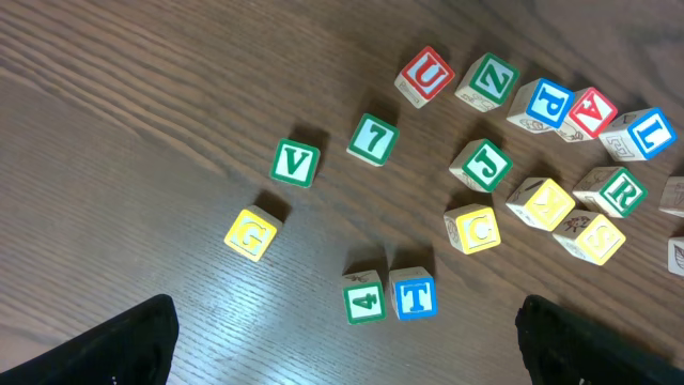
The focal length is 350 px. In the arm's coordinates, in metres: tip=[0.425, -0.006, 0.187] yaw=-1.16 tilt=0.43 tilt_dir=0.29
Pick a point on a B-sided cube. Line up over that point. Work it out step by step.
B-sided cube: pixel (481, 166)
Spot straight below the gripper: (330, 226)
Gap right in the picture ≈ 0.112 m
Gap up in the picture ≈ 0.049 m
Picture right, in the arm's axes = (cos(yaw), sin(yaw)) = (cos(-1.16), sin(-1.16)) = (0.399, -0.917)
Picture up, in the arm's axes = (-sin(yaw), cos(yaw)) = (0.917, 0.399)
Move = gap right × picture right + gap up × picture up = 0.112 × (0.399, -0.917) + 0.049 × (0.917, 0.399) = (0.090, -0.083) m
New position = tip + move = (0.425, -0.006) + (0.090, -0.083) = (0.515, -0.089) m
Distance to move = √(0.090² + (-0.083)²) = 0.122 m
Lined up before the move (within 0.02 m)? 0.122 ≥ 0.02, so no
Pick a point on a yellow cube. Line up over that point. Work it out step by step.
Yellow cube: pixel (254, 228)
Spot straight below the gripper: (330, 226)
Gap right in the picture ≈ -0.056 m
Gap up in the picture ≈ 0.002 m
Picture right, in the arm's axes = (cos(yaw), sin(yaw)) = (cos(-1.16), sin(-1.16)) = (0.399, -0.917)
Picture up, in the arm's axes = (-sin(yaw), cos(yaw)) = (0.917, 0.399)
Move = gap right × picture right + gap up × picture up = -0.056 × (0.399, -0.917) + 0.002 × (0.917, 0.399) = (-0.021, 0.052) m
New position = tip + move = (0.425, -0.006) + (-0.021, 0.052) = (0.404, 0.046) m
Distance to move = √((-0.021)² + 0.052²) = 0.056 m
Lined up before the move (within 0.02 m)? 0.056 ≥ 0.02, so no
